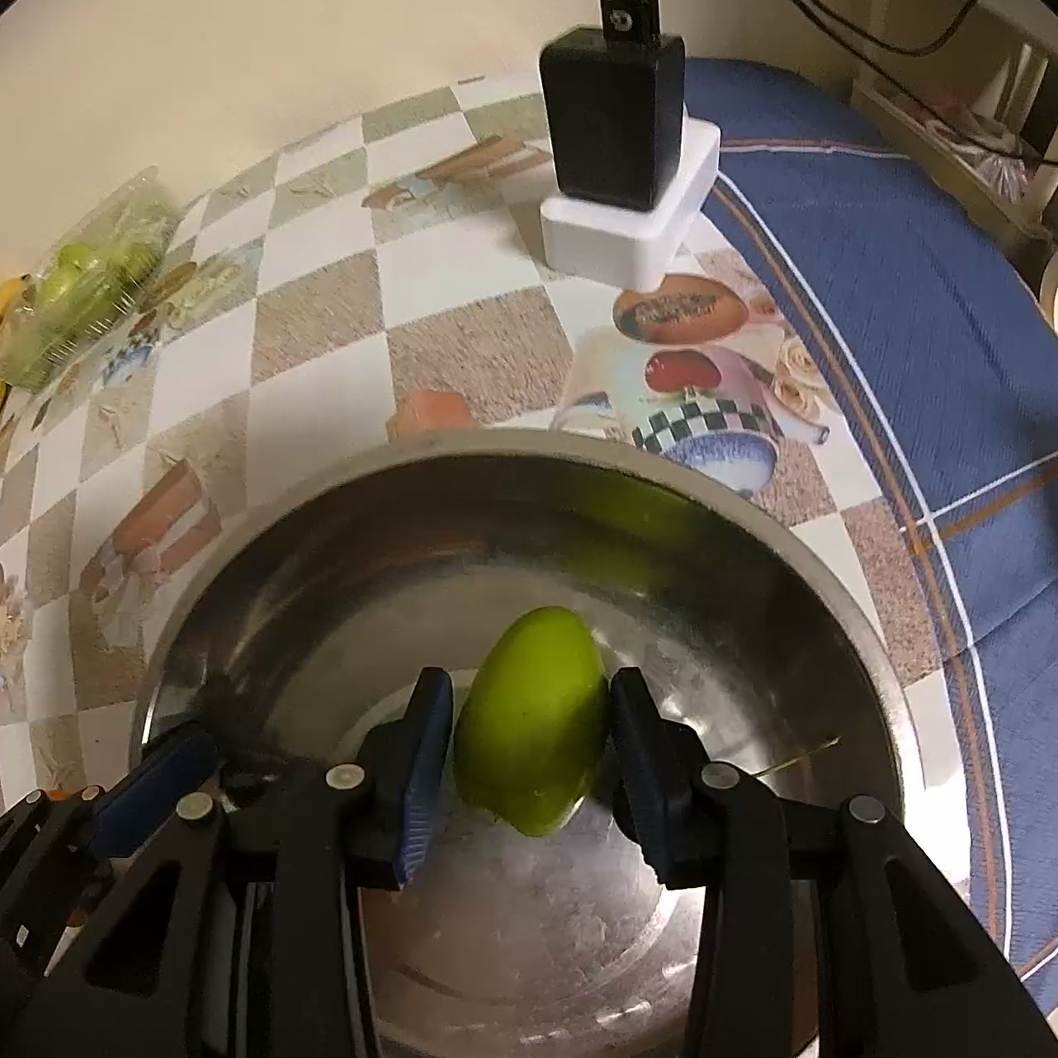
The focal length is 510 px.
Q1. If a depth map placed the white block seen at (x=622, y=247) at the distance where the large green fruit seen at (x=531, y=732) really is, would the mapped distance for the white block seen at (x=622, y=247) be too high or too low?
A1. too low

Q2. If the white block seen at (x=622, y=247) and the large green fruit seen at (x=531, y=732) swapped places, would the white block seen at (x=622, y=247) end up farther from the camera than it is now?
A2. no

